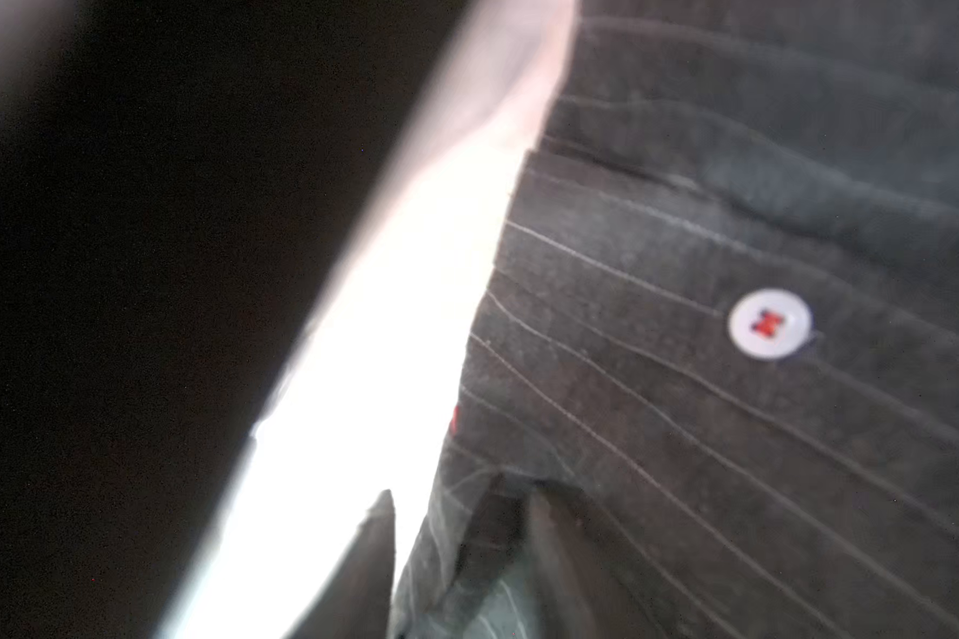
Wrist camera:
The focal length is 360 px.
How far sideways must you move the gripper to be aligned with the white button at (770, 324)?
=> 0.058 metres to the right
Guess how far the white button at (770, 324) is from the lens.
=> About 0.067 metres
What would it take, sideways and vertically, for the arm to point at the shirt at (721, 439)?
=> 0.050 metres to the right and 0.036 metres up
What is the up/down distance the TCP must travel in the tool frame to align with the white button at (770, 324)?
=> 0.056 metres up
